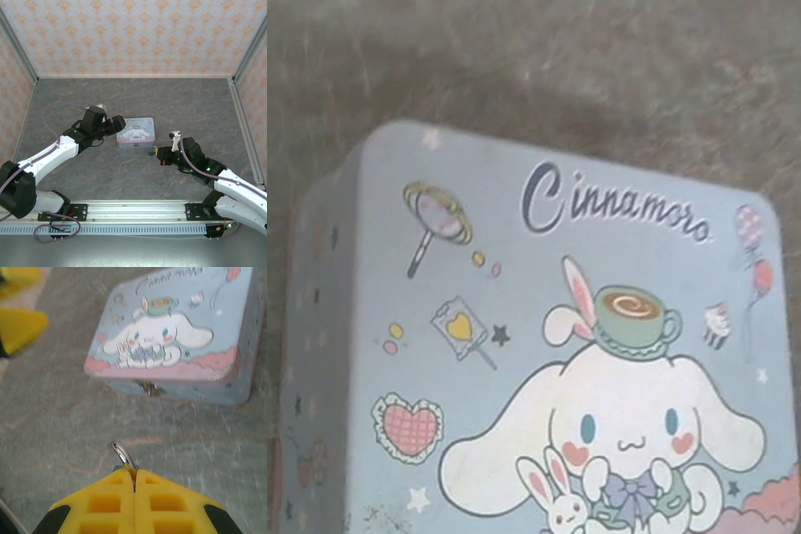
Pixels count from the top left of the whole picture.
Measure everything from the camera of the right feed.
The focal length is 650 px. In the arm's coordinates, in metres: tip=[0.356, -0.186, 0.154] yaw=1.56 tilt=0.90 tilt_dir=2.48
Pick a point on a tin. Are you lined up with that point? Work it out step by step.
Tin: at (539, 385)
Spot straight below the gripper: (336, 425)
Offset right in the image ≈ 0.057 m
Offset up in the image ≈ 0.009 m
Image right, in the arm's axes = (cos(yaw), sin(yaw)) = (cos(1.56), sin(1.56)) = (0.011, 1.000)
Image up, in the arm's axes = (-sin(yaw), cos(yaw)) = (-1.000, 0.011)
Move = offset right × image right + offset up × image up = 0.057 × (0.011, 1.000) + 0.009 × (-1.000, 0.011) = (-0.008, 0.057) m
Target = tip + move = (0.356, -0.186) + (-0.008, 0.057) = (0.348, -0.129) m
Distance to move = √((-0.008)² + 0.057²) = 0.058 m
Lined up (within 0.02 m)? 0.058 ≥ 0.02, so no
